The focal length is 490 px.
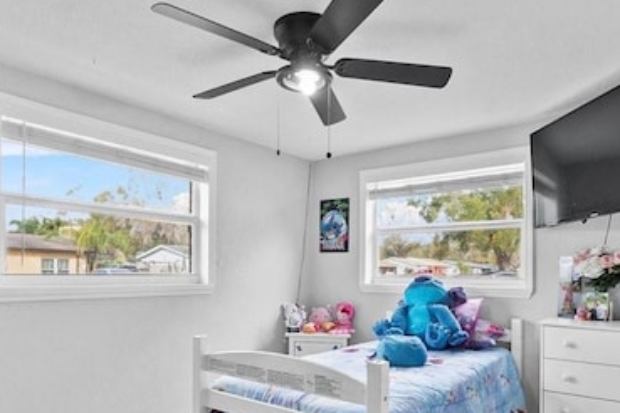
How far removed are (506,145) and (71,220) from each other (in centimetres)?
290

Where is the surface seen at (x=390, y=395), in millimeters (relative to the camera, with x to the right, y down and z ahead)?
(349, 816, 1996)

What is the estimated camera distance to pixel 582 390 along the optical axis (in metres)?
2.51

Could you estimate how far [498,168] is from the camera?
3.54m

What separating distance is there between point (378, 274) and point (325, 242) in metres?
0.58

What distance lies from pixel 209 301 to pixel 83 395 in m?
1.04

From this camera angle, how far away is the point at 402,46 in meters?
2.35

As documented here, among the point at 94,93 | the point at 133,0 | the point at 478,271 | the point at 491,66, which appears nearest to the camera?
the point at 133,0

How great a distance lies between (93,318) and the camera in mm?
2868

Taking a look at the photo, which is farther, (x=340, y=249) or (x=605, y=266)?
(x=340, y=249)

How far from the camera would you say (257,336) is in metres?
3.86

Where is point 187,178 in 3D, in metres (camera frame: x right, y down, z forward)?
(-0.86, -0.18, 3.52)

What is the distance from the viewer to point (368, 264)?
408cm

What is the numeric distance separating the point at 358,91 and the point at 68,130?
1683 mm

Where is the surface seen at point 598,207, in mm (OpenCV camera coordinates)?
(1531, 11, 2528)

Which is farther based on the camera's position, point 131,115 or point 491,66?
point 131,115

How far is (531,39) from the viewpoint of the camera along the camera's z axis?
7.48 ft

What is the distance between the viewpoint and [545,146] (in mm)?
2986

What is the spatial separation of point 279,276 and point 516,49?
2524 millimetres

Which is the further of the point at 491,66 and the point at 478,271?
the point at 478,271

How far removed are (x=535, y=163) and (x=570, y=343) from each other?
45.9 inches

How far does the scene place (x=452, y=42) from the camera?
2.32m

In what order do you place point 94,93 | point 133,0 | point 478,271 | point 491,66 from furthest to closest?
point 478,271 > point 94,93 > point 491,66 > point 133,0
